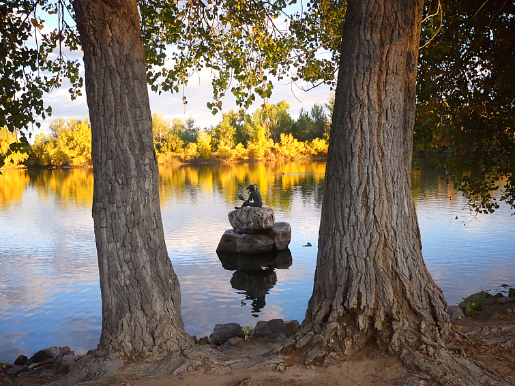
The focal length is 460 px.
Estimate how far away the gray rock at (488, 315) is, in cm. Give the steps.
Opposite edges: (475, 318), (498, 313)
Actual size ≈ 27.7 cm
Size in pixels = √((498 − 475)² + (318 − 313)²) = 24 px
Distance = focal length × actual size ÷ size in pixels = 460 × 27.7 ÷ 24 = 530.9 cm
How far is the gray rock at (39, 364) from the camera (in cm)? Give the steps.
Opposite edges: (28, 367), (53, 359)
Actual size ≈ 32.1 cm
Size in pixels = √((53 − 28)² + (367 − 359)²) = 26 px
Distance = focal length × actual size ÷ size in pixels = 460 × 32.1 ÷ 26 = 567.9 cm
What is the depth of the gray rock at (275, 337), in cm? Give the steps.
Opposite edges: (266, 337), (287, 337)
Actual size ≈ 24.0 cm
Size in pixels = 287 − 266 = 21 px
Distance = focal length × actual size ÷ size in pixels = 460 × 24.0 ÷ 21 = 525.7 cm
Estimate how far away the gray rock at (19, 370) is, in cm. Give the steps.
Opposite edges: (6, 372), (30, 369)
Actual size ≈ 27.9 cm
Size in pixels = √((30 − 6)² + (372 − 369)²) = 24 px
Distance = focal length × actual size ÷ size in pixels = 460 × 27.9 ÷ 24 = 534.8 cm
